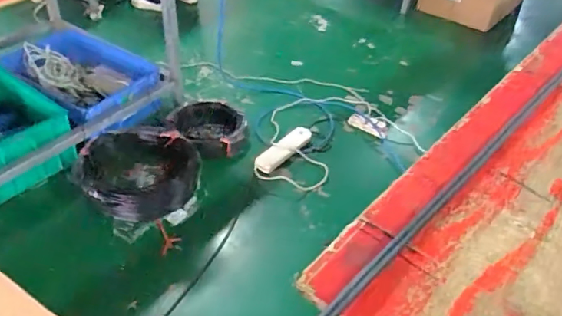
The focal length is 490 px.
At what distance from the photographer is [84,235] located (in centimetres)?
159.7

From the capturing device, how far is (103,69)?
2156 millimetres

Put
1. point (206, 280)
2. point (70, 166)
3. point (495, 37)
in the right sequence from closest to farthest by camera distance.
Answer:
point (206, 280)
point (70, 166)
point (495, 37)

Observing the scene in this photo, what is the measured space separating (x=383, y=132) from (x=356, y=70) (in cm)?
55.4

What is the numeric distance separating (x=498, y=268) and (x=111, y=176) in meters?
1.445

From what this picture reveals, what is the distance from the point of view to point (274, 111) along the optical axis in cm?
214.6

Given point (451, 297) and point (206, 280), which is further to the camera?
point (206, 280)

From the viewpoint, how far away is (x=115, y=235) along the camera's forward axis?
5.259ft

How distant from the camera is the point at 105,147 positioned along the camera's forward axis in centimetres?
182.1

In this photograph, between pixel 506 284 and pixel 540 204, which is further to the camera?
pixel 540 204

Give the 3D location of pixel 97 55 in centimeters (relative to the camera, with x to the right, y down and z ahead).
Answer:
(-81.6, -45.7, 216.5)

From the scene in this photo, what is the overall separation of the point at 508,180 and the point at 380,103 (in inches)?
57.26

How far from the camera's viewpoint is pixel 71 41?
85.88 inches

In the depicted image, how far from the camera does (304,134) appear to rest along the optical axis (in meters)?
1.985

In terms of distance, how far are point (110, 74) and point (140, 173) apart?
23.97 inches

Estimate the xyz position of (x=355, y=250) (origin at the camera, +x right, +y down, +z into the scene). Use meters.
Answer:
(0.100, 0.124, 0.652)

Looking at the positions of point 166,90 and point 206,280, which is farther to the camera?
point 166,90

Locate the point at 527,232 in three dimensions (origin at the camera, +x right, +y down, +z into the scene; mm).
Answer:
(352, 106, 693)

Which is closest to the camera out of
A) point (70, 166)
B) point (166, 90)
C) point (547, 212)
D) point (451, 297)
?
point (451, 297)

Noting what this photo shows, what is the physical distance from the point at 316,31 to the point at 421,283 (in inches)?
87.60

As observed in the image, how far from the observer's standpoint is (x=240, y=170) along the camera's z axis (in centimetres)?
184.5

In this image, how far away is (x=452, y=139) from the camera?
835 mm

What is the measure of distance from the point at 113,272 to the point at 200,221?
1.049 feet
